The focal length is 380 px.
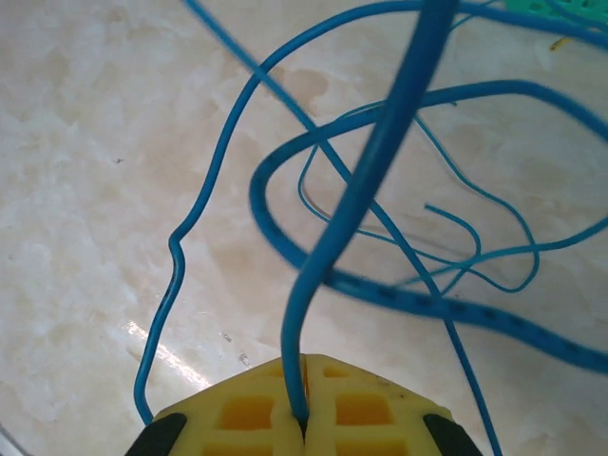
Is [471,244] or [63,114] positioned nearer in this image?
[471,244]

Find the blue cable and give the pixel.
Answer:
(380, 161)

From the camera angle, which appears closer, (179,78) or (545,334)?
(545,334)

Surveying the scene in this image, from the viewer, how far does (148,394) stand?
0.21 meters

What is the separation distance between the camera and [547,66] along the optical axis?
0.697 ft

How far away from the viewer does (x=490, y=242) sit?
20.2 cm

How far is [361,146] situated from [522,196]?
0.304 ft

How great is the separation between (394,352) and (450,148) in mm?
119

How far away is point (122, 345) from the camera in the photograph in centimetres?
22.3

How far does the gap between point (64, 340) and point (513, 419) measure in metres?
0.26

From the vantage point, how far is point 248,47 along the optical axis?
9.61 inches

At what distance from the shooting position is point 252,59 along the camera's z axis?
0.795ft

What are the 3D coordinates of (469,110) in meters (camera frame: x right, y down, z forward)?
(0.096, -0.070, 0.215)

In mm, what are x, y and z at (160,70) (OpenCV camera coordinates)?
(-98, -109, 251)

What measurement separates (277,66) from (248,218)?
10.0cm

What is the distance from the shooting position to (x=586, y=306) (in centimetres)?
18.9

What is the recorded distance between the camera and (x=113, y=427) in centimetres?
21.5

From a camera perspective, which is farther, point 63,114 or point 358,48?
point 63,114
